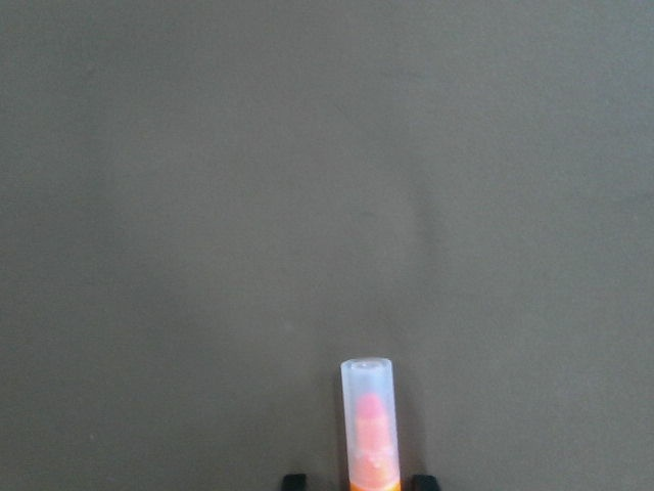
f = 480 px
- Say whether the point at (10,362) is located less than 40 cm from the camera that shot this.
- Yes.
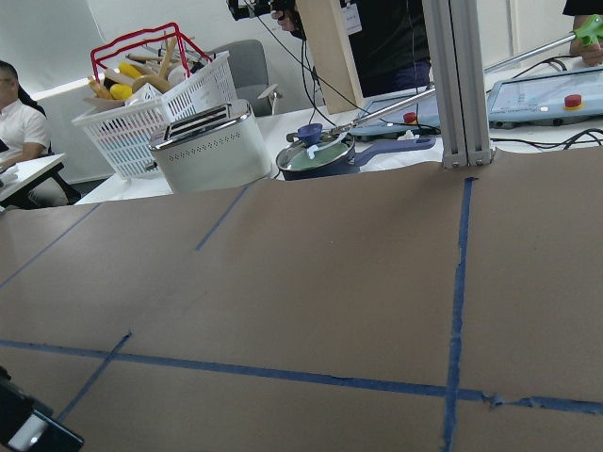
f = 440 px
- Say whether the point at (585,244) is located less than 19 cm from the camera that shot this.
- No.
